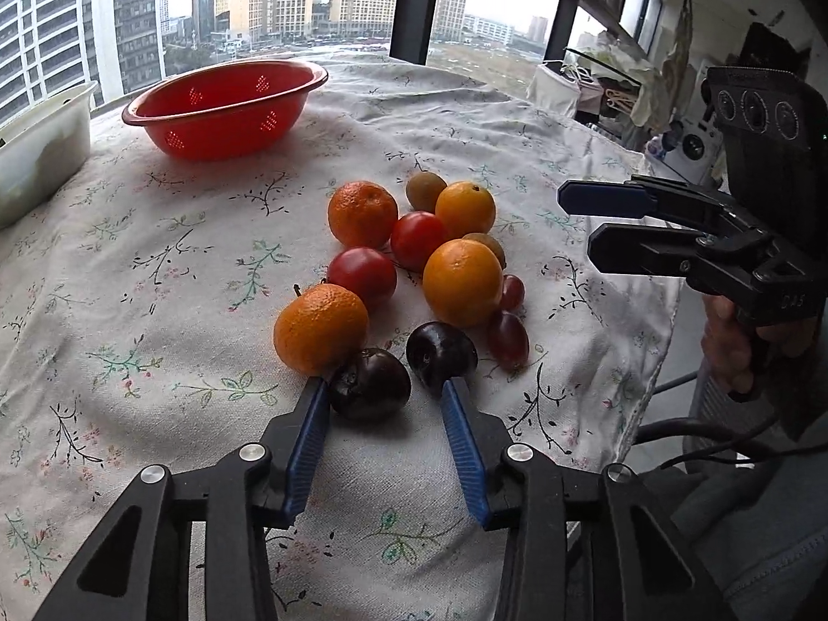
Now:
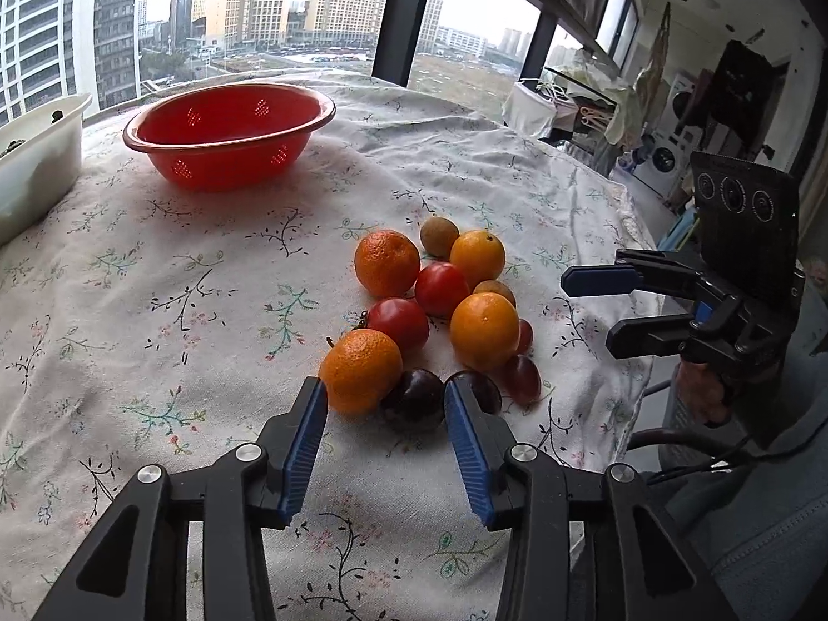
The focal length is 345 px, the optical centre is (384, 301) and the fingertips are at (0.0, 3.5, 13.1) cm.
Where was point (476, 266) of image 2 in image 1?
[461, 217]
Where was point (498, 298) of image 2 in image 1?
[478, 245]
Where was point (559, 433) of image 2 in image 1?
[548, 404]
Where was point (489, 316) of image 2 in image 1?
[461, 262]
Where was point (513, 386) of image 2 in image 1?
[496, 348]
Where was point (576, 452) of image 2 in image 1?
[569, 429]
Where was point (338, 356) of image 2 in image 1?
[298, 311]
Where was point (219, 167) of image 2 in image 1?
[209, 135]
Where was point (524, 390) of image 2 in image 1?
[509, 352]
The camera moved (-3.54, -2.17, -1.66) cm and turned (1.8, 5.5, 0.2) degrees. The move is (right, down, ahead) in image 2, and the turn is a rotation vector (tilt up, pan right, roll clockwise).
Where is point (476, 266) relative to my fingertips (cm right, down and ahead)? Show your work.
In image 1: (461, 217)
Lens distortion: small
Corrected for the turn = (461, 217) rotated by (-1.8, -5.5, -0.2) degrees = (426, 229)
Shift in x = 426 - 476 = -50 px
Pixels from centre = 426 - 384 = 42 px
Depth = (focal length * move right - pixels from centre * move ahead) / shift = (345 * (-3.54) - 42 * (-1.66)) / (-50) = (-1221.3 - (-69.72)) / (-50) = -1151.58 / (-50) = 23.0 cm
Right of the camera: about 6.3 cm
Down from the camera: about -2.4 cm
From the fingertips = (right, down, depth) - fingertips = (6.3, -2.4, 23.0) - (0.0, 3.5, 13.1) = (6.3, -5.9, 9.9) cm
Between the fingers? no
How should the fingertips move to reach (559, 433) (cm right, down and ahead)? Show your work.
In image 1: (548, 404)
Lens distortion: too large to triangulate
Estimated depth: about 17.0 cm
Right of the camera: about 10.1 cm
Down from the camera: about 7.6 cm
From the fingertips = (right, down, depth) - fingertips = (10.1, 7.6, 17.0) - (0.0, 3.5, 13.1) = (10.1, 4.1, 3.9) cm
Between the fingers? no
